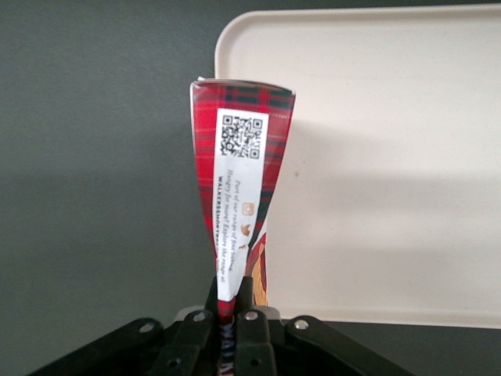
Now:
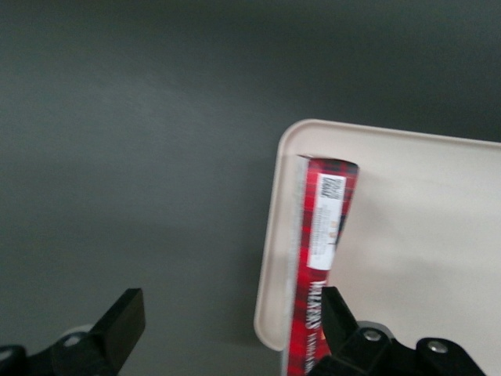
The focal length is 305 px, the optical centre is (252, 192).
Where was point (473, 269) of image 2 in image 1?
[483, 183]
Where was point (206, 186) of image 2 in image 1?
[134, 124]
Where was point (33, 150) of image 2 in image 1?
out of view
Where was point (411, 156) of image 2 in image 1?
[387, 44]
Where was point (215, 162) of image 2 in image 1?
[140, 91]
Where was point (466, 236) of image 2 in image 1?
[469, 142]
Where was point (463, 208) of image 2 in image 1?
[463, 106]
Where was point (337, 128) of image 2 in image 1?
[287, 20]
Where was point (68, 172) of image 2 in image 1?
out of view
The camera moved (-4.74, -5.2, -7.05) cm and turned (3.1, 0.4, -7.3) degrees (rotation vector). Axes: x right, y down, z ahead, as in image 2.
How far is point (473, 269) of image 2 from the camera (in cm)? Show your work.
Same point in image 1: (483, 183)
Lens distortion: small
With the camera's turn undone = (483, 183) rotated by (-3.1, -0.4, 7.3) degrees = (478, 229)
Shift in y = 229 − 269 = -40 px
Pixels from centre = 229 − 192 = 37 px
Depth = (focal length × move down − pixels from centre × move ahead) ÷ shift = (305 × (-5.2) − 37 × (-7.05)) ÷ (-40) = (-1586 − (-260.85)) ÷ (-40) = -1325.15 ÷ (-40) = 33.1 cm
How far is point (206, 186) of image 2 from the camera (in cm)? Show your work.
Same point in image 1: (134, 124)
Lens distortion: small
With the camera's turn undone = (134, 124) rotated by (-3.1, -0.4, 7.3) degrees = (141, 127)
Shift in x = 141 − 206 = -65 px
Pixels from centre = 141 − 252 = -111 px
Depth = (focal length × move right − pixels from centre × move ahead) ÷ shift = (305 × (-4.74) − (-111) × (-7.05)) ÷ (-65) = (-1445.7 − 782.55) ÷ (-65) = -2228.25 ÷ (-65) = 34.3 cm
